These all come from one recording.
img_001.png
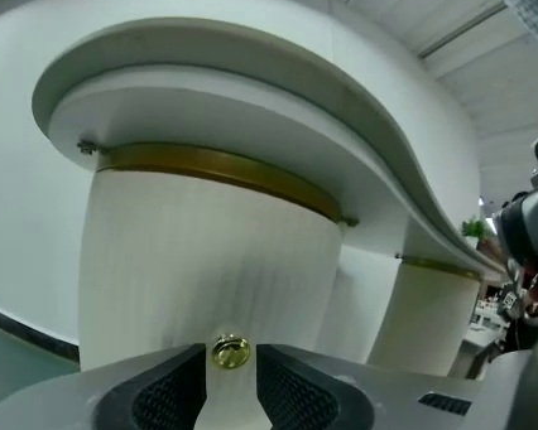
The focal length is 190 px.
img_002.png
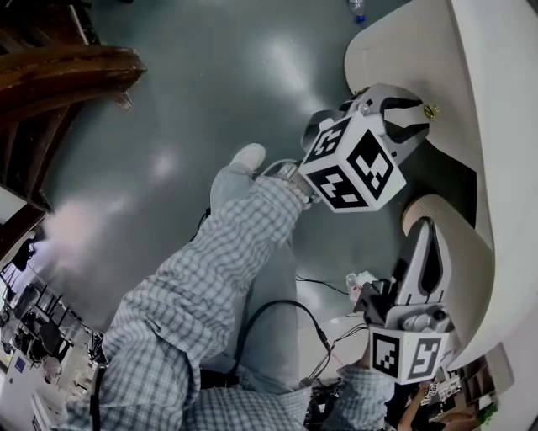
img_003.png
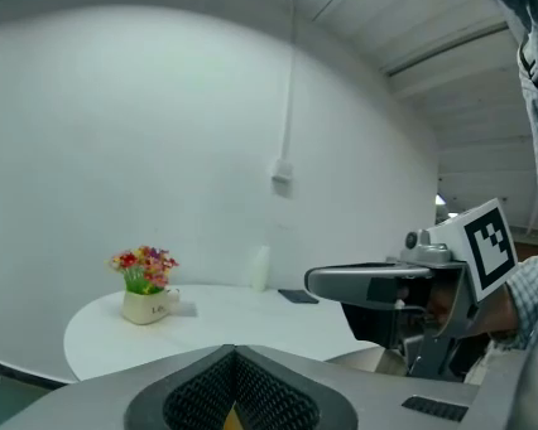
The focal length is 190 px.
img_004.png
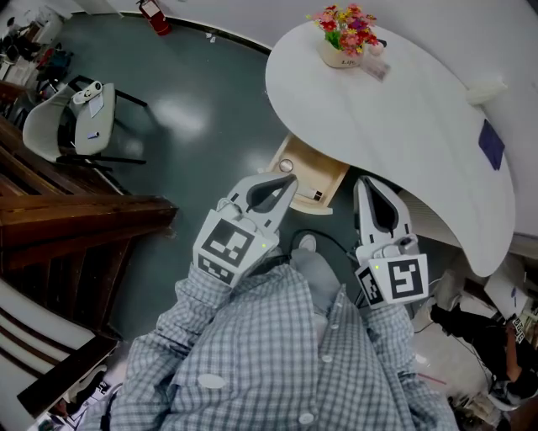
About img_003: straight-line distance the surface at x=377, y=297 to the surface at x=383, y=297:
0.4 centimetres
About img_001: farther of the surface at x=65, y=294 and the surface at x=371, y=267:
the surface at x=371, y=267
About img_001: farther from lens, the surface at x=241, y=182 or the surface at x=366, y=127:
the surface at x=241, y=182
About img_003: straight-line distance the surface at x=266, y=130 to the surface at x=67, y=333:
104.1 centimetres
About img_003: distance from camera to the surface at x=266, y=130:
91.7 centimetres
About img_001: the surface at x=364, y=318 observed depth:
87.0 centimetres
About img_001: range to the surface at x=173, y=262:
11.0 centimetres
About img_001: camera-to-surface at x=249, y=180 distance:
14.0 centimetres
